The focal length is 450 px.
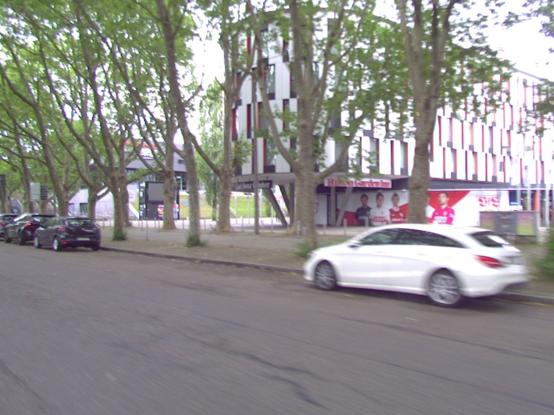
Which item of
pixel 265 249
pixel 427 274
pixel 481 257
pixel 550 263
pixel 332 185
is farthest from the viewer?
pixel 332 185

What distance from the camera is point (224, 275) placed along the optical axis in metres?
12.9

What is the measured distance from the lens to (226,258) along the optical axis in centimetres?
1643

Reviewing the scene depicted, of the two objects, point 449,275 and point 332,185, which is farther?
point 332,185

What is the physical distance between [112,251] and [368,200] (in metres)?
27.7

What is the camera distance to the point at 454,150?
44.4 meters

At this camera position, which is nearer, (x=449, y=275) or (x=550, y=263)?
(x=449, y=275)

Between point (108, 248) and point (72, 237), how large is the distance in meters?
3.07

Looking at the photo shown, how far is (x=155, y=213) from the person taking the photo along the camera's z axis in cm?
7788

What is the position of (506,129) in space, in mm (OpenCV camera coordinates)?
(26493, -8780, 49388)

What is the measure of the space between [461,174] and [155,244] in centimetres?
3240

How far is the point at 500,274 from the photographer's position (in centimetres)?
681

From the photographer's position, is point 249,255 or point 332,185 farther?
point 332,185

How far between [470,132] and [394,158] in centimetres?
1303

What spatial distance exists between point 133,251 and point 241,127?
21.7m

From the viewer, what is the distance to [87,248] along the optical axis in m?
21.0

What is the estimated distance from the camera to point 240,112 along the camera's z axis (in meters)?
40.3

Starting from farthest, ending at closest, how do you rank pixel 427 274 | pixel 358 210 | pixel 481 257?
pixel 358 210 → pixel 427 274 → pixel 481 257

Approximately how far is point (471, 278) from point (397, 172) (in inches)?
1326

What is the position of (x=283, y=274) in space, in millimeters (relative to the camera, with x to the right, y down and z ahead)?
(207, 1840, 12810)

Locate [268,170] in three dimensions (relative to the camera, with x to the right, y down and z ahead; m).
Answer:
(-0.66, -3.04, 38.31)

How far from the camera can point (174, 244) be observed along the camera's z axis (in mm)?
24022

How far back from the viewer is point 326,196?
47358 millimetres
